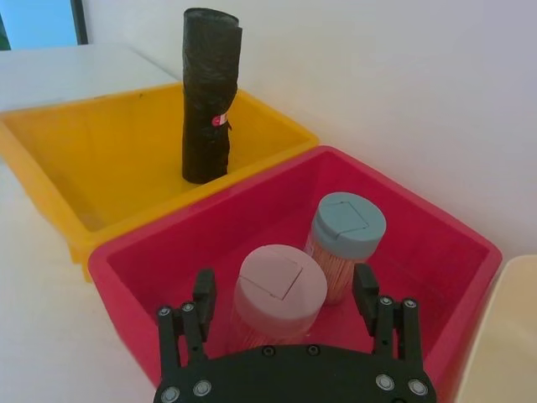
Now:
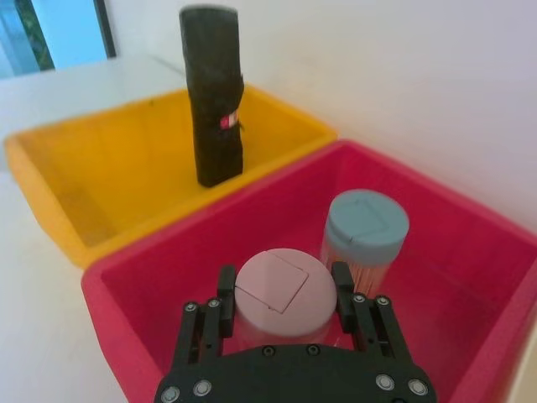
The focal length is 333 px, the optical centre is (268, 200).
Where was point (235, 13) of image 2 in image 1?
[235, 18]
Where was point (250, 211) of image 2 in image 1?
[241, 206]
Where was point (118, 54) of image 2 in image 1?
[91, 41]
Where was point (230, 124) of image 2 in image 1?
[220, 123]
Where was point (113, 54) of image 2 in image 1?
[85, 41]
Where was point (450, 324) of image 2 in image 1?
hidden
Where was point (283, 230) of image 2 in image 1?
[266, 226]
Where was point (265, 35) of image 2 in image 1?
[253, 41]
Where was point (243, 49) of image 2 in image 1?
hidden
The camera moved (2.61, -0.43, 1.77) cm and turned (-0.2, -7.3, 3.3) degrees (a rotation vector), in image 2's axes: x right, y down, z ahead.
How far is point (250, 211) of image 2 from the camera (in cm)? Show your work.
Same point in image 1: (241, 206)
Lens distortion: small
With the camera's turn undone = (241, 206) rotated by (0.2, 7.3, -3.3) degrees = (284, 205)
Parallax in x = 284 − 250 = 34 px
Pixels from centre = 284 − 268 = 16 px
Depth = (focal length × move right − pixels from centre × move ahead) / parallax = (333 × 2.61 − 16 × 1.77) / 34 = (869.13 − 28.32) / 34 = 840.81 / 34 = 24.7 cm
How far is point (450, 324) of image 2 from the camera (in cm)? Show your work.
Same point in image 1: hidden, so can't triangulate
Estimated depth ≈ 24.0 cm
